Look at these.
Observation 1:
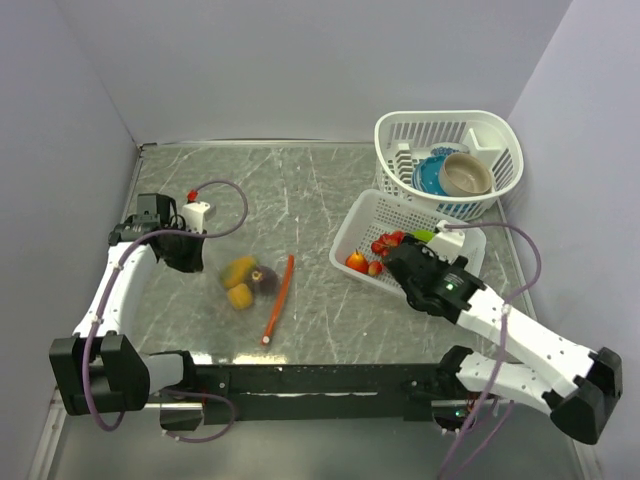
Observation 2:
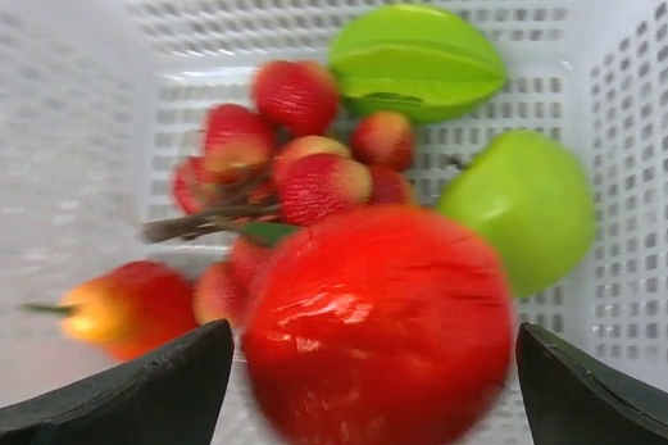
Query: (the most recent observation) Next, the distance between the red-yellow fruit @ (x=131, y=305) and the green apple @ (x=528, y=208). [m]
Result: ~0.197 metres
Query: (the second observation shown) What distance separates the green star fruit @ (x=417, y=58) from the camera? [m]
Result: ~0.258 metres
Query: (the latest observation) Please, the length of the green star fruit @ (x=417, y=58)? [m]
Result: ~0.094 metres
